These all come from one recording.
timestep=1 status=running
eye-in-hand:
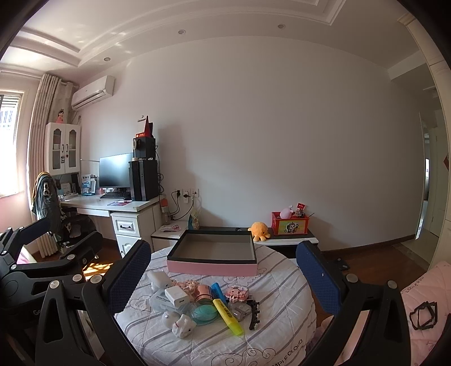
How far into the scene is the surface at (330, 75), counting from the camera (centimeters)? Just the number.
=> 137
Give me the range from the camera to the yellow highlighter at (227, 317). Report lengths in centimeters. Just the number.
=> 30
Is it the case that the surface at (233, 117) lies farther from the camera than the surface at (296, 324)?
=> Yes
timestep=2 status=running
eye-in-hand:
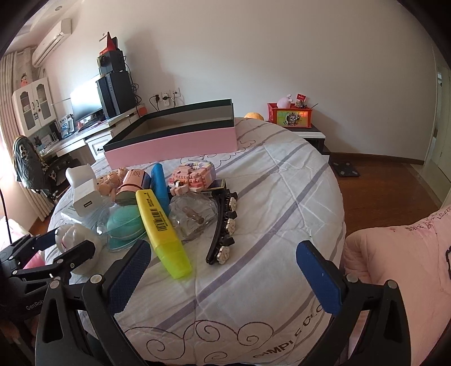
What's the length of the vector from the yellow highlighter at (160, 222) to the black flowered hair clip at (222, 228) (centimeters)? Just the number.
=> 6
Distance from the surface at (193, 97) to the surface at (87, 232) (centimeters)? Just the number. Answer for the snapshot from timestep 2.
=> 145
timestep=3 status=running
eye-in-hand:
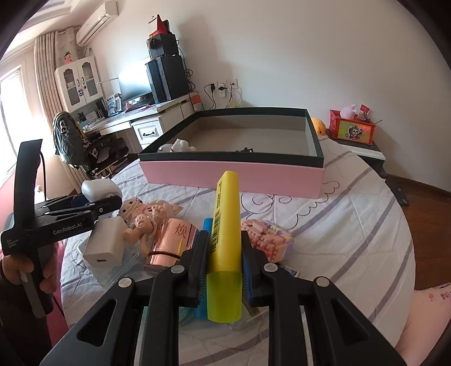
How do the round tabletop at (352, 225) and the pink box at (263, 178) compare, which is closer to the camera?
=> round tabletop
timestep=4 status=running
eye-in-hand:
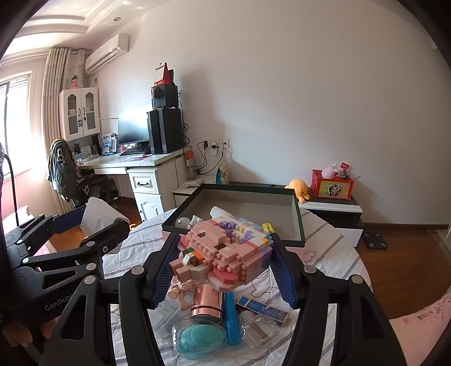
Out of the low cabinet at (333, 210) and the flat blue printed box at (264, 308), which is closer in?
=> flat blue printed box
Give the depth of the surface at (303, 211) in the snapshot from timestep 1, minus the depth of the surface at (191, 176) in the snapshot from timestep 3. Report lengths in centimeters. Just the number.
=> 135
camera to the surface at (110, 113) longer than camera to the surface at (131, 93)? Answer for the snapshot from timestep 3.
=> Yes
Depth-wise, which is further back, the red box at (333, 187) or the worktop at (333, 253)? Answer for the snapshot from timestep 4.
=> red box
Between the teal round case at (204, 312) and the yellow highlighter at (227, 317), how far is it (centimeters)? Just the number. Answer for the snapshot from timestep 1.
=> 5
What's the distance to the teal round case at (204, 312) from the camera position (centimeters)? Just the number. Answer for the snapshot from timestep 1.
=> 31
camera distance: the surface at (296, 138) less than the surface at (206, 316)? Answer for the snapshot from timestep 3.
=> No
